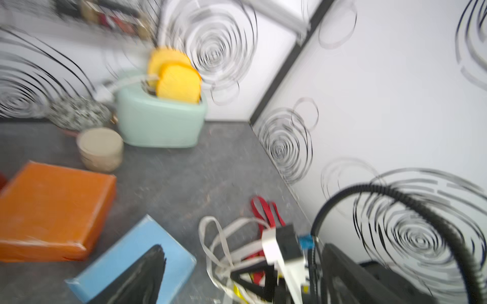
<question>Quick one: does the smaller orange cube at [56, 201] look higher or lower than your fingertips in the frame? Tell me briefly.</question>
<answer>In the frame, the smaller orange cube at [56, 201] appears higher than the fingertips.</answer>
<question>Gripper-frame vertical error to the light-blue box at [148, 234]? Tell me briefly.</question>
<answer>Move 18.5 cm down.</answer>
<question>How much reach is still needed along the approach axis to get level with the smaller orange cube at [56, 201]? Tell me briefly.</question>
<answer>Roughly 16.3 cm ahead of the tips.</answer>
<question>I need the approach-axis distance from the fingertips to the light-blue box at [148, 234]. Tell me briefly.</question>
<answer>Around 15.9 cm forward.</answer>
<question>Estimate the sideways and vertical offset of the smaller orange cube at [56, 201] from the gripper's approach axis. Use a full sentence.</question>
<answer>Move the gripper 31.6 cm to the left and 11.0 cm down.</answer>
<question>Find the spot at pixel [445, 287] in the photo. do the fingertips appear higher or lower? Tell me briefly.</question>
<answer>The fingertips are higher in the photo.</answer>
